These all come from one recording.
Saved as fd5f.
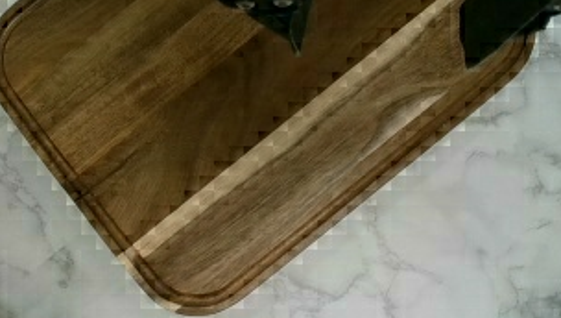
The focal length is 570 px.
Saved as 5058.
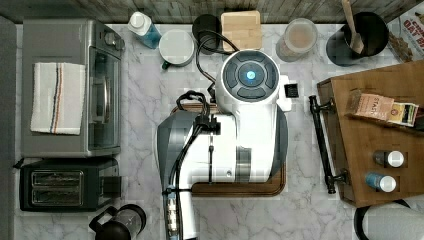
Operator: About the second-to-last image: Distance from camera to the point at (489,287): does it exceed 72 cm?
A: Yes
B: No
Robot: B
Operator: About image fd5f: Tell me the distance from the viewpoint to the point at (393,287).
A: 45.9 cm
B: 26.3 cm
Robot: A
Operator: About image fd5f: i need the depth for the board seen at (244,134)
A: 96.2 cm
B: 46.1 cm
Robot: B
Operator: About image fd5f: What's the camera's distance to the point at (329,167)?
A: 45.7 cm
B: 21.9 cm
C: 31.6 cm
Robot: A
